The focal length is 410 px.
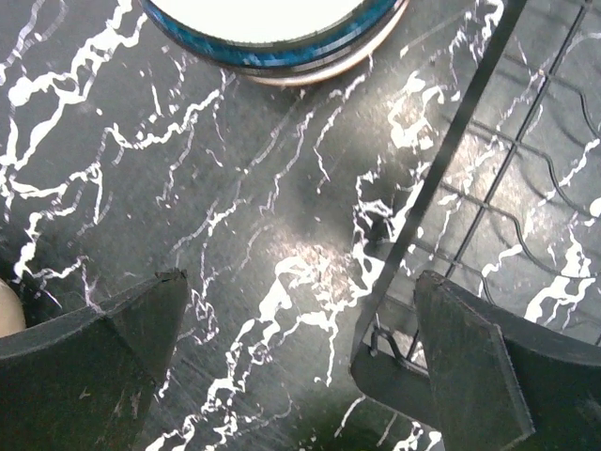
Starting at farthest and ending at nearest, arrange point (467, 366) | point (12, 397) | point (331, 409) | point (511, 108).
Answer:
point (331, 409) → point (511, 108) → point (467, 366) → point (12, 397)

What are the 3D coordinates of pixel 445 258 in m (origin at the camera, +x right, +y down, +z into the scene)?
(0.089, 0.020, 0.246)

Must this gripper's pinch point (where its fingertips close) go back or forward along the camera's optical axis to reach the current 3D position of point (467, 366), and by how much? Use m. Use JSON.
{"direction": "back", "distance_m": 0.054}

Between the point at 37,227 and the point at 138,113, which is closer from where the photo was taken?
the point at 138,113

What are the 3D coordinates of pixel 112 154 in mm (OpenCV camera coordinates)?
(-125, -47, 276)

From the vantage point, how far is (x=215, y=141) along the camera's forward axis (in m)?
0.261

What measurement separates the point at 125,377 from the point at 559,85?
249mm

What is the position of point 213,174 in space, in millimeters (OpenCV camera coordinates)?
(-55, -33, 265)

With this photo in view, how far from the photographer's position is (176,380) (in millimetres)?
297

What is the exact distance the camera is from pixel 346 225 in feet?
0.834

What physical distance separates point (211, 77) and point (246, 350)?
181 millimetres

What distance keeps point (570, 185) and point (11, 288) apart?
1.260 ft

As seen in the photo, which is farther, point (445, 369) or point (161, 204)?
point (161, 204)

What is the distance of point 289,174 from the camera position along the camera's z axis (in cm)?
25.6

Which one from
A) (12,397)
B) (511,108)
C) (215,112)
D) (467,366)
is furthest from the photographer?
(215,112)

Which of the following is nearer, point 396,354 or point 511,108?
point 511,108

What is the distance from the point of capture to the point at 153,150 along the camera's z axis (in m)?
0.270

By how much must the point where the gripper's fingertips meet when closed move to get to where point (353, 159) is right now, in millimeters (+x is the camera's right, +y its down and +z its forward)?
(33, -59, 97)

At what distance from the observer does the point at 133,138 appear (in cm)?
27.1

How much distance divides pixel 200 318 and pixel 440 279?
200mm

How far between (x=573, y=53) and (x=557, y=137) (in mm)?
45

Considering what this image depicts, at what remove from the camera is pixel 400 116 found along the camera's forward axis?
237mm

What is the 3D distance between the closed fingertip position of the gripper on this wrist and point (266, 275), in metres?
0.123

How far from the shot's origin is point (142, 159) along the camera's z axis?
27.2 centimetres

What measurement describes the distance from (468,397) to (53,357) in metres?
0.089

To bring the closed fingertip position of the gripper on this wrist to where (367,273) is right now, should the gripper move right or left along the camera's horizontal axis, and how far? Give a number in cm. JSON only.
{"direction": "right", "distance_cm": 4.4}

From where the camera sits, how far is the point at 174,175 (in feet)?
0.886
